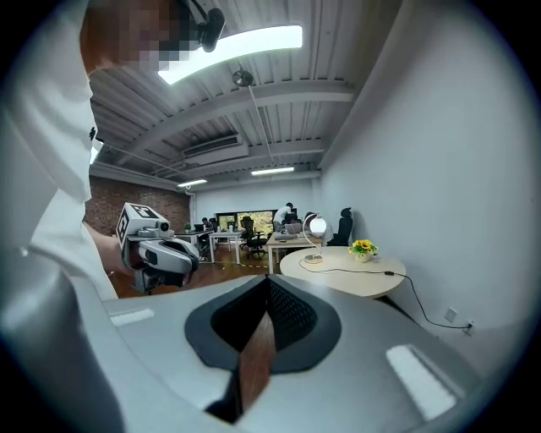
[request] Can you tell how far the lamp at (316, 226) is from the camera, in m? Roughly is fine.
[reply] The depth of the lamp at (316, 226) is 0.9m.
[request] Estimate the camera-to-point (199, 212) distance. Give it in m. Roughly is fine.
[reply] Looking through the camera, point (199, 212) is about 3.8m away.
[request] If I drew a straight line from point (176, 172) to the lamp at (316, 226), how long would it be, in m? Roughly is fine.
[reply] The vector from point (176, 172) to the lamp at (316, 226) has a length of 3.3m.
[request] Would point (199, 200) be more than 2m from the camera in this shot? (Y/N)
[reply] Y
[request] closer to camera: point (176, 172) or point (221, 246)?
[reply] Comparing point (176, 172) and point (221, 246), the smaller distance from the camera belongs to point (176, 172).
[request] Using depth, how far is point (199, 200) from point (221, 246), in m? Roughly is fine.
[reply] The vector from point (199, 200) to point (221, 246) has a length of 1.6m.
